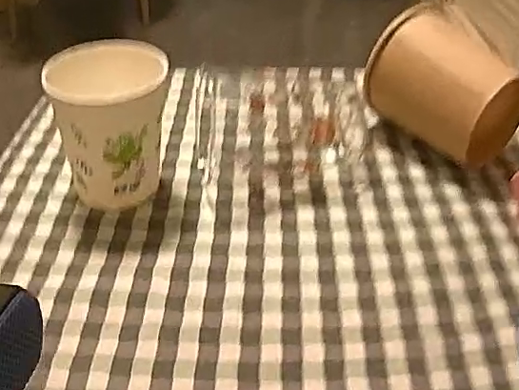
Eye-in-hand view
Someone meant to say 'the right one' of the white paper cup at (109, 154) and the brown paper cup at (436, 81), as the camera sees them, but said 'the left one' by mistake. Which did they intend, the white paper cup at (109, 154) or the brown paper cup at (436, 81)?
the brown paper cup
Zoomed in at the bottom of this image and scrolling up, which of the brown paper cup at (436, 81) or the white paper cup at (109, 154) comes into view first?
the white paper cup
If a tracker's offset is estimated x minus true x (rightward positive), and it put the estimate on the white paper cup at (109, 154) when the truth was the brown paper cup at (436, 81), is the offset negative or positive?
negative
